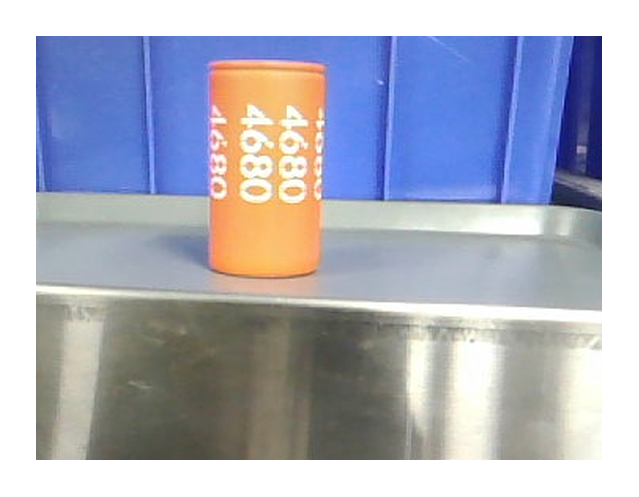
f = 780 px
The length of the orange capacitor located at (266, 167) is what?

It's 0.081 m long.

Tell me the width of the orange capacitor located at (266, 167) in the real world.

Just about 0.044 m.

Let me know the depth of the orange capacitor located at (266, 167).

0.290 m from the camera.

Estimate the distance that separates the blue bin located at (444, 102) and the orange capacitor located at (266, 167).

Estimated: 0.189 m.

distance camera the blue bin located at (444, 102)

Looks like 0.437 m.

